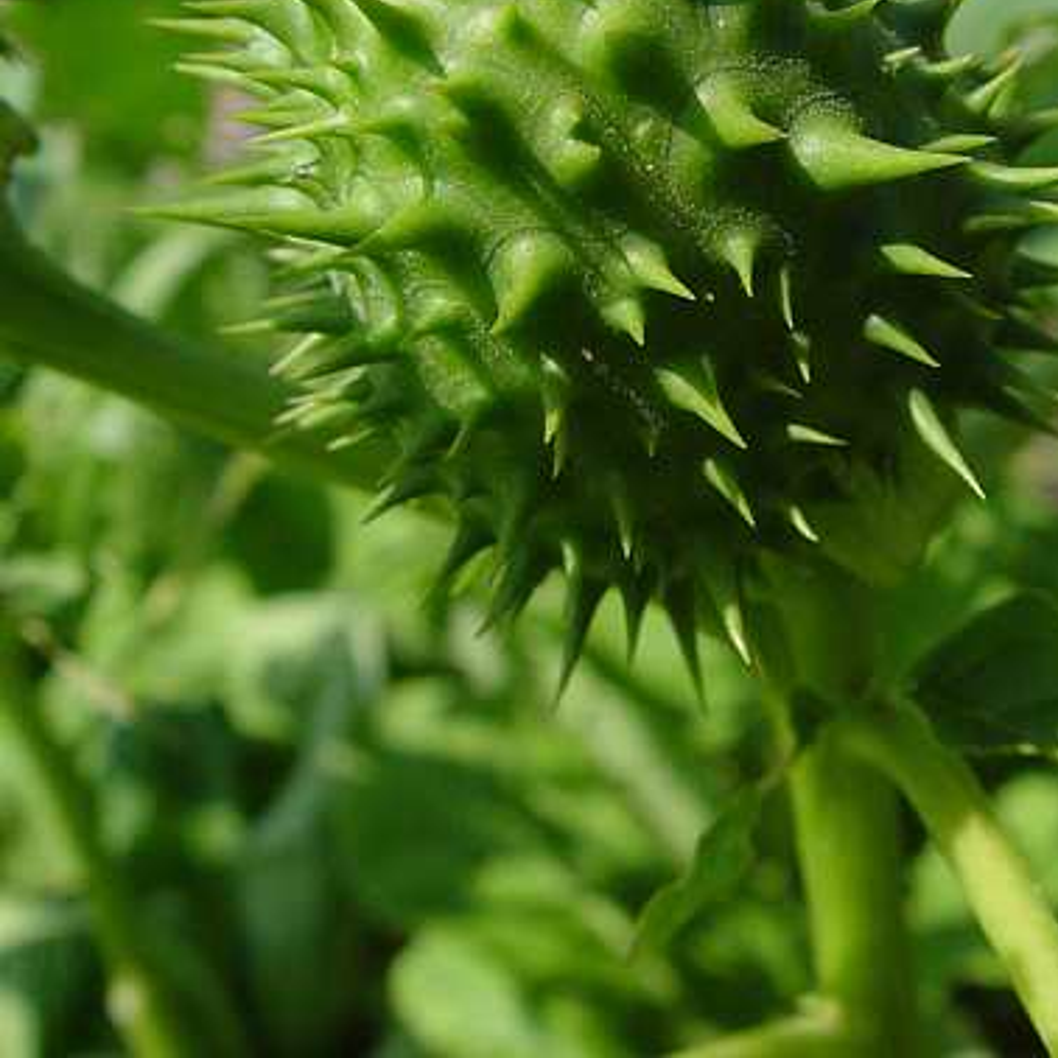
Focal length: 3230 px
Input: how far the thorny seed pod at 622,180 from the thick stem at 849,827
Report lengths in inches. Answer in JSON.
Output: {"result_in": 1.7}
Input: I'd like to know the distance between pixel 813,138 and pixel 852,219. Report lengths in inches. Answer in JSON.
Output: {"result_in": 0.2}
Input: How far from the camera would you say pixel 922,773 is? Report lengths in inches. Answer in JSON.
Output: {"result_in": 6.5}
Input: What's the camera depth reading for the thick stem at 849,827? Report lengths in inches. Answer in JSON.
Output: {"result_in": 6.8}
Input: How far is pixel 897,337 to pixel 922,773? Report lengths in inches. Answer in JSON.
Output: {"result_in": 1.0}
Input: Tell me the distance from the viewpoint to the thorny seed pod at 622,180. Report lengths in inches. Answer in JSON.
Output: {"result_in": 6.0}
